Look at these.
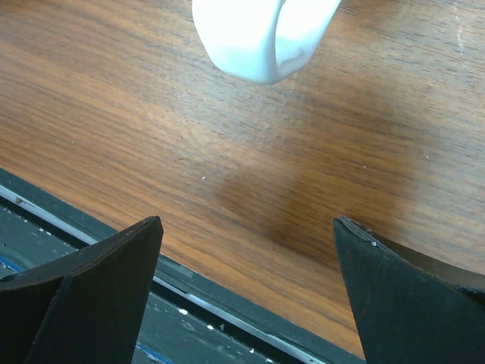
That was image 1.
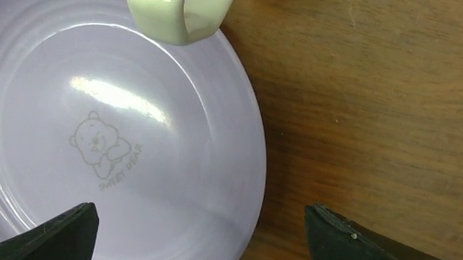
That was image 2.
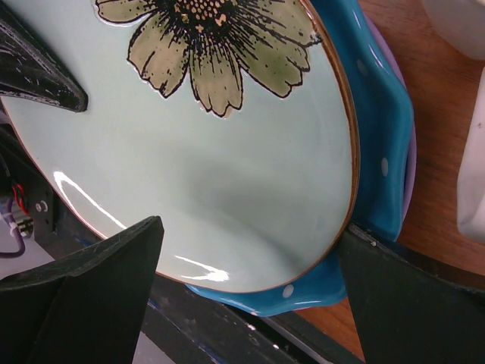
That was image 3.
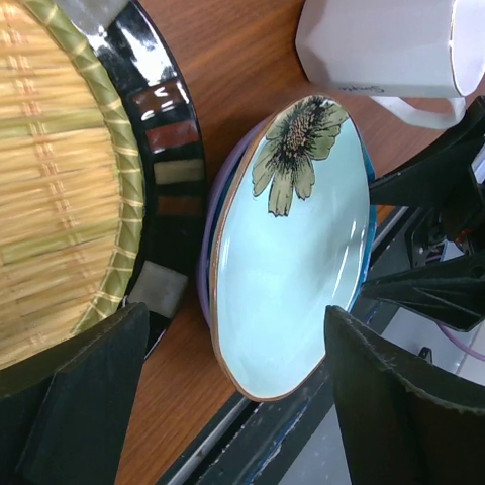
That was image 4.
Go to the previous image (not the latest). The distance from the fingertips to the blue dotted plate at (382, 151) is 71 mm.
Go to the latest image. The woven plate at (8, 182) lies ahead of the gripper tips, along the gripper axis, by 32 mm.
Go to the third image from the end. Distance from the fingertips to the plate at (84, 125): 100 mm.
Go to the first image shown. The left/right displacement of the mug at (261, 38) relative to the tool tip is 4 mm to the right.
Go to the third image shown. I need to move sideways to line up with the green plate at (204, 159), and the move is 21 mm to the left.
